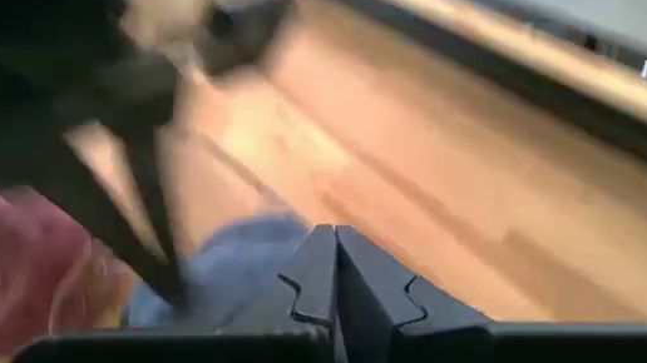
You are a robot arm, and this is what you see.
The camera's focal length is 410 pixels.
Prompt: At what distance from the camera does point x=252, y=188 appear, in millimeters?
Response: roughly 351 millimeters

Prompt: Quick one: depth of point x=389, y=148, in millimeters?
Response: roughly 303 millimeters

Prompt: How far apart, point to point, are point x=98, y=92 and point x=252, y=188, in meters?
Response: roughly 0.225 meters

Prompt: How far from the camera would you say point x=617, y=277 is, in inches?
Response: roughly 8.9 inches

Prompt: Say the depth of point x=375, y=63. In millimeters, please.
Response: roughly 329 millimeters

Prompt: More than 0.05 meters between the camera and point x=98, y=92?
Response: yes

